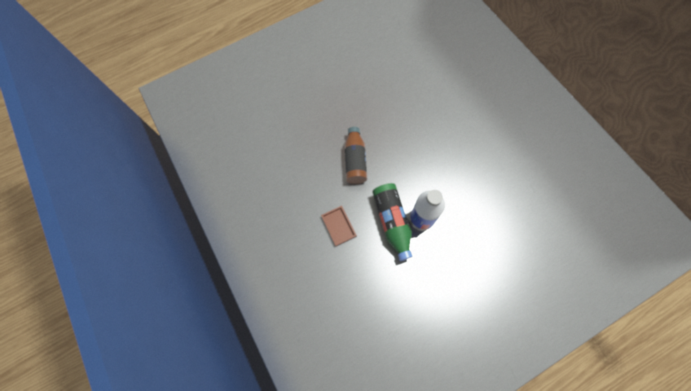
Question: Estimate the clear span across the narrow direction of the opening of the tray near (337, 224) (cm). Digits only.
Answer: 4.6

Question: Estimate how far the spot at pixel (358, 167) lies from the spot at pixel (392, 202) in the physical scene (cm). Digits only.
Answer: 11.4

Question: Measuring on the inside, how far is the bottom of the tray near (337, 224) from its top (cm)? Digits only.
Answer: 0.8

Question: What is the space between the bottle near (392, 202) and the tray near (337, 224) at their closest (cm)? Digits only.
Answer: 6.1

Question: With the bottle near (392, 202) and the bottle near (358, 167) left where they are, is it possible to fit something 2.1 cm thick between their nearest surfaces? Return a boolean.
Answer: True

